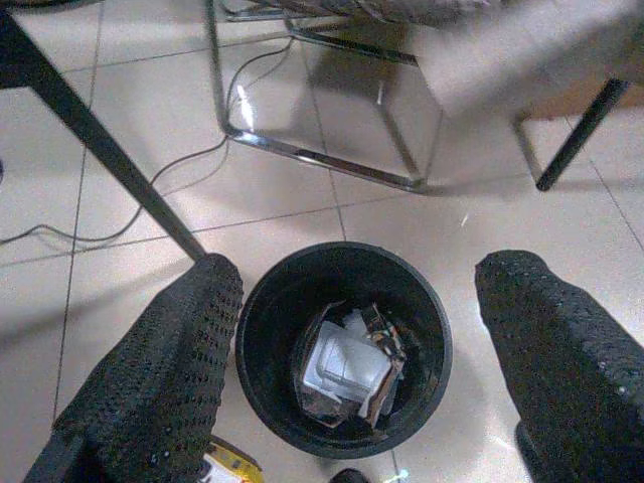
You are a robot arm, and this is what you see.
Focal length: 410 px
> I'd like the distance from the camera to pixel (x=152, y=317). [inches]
2.9
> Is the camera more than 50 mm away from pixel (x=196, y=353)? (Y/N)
Y
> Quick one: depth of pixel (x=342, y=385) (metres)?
0.638
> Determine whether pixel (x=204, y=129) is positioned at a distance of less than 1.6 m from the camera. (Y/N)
Y
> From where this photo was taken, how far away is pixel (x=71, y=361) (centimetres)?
74.4
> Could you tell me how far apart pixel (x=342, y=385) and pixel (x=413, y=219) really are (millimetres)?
373
